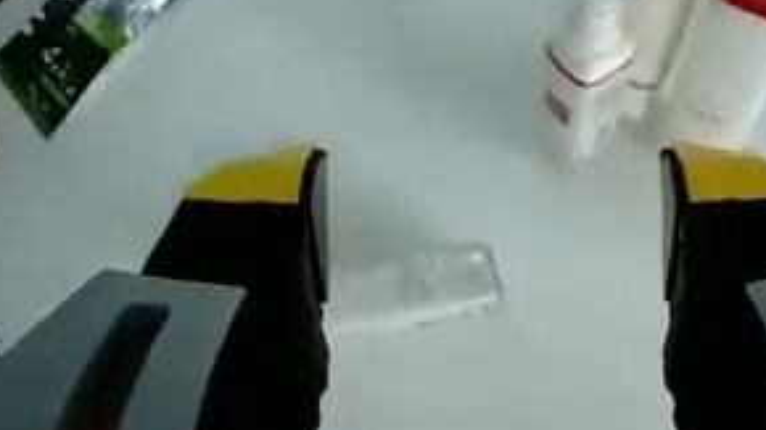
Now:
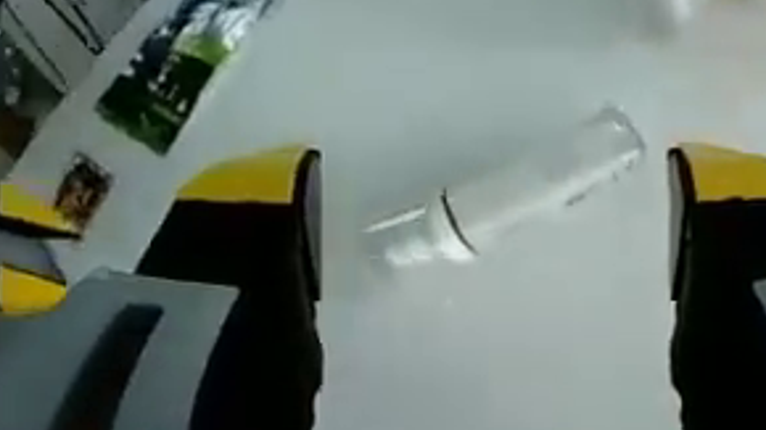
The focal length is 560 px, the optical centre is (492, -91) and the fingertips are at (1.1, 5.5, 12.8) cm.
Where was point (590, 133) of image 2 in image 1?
[453, 261]
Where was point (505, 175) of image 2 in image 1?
[365, 279]
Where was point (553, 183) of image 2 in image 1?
[406, 305]
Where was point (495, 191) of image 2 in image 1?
[355, 292]
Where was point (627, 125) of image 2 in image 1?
[491, 263]
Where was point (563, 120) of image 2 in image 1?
[437, 230]
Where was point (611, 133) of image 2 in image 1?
[474, 266]
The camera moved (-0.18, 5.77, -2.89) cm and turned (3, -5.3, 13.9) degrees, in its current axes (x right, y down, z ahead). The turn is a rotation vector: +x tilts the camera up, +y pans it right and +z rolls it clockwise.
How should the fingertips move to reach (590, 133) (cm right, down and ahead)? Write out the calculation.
Match in image 1: (453, 261)
Lens distortion: too large to triangulate
Estimated depth ≈ 20.9 cm
Right of the camera ≈ 3.9 cm
Down from the camera ≈ 9.0 cm
Offset = (right, down, depth) − fingertips = (3.9, 9.0, 20.9) − (1.1, 5.5, 12.8) = (2.8, 3.5, 8.1) cm
If I closed now, would that point be between the fingertips? no
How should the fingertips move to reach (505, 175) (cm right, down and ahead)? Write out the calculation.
Match in image 1: (365, 279)
Lens distortion: too large to triangulate
Estimated depth ≈ 20.5 cm
Right of the camera ≈ 0.5 cm
Down from the camera ≈ 10.6 cm
Offset = (right, down, depth) − fingertips = (0.5, 10.6, 20.5) − (1.1, 5.5, 12.8) = (-0.6, 5.1, 7.7) cm
If I closed now, would that point be between the fingertips? no
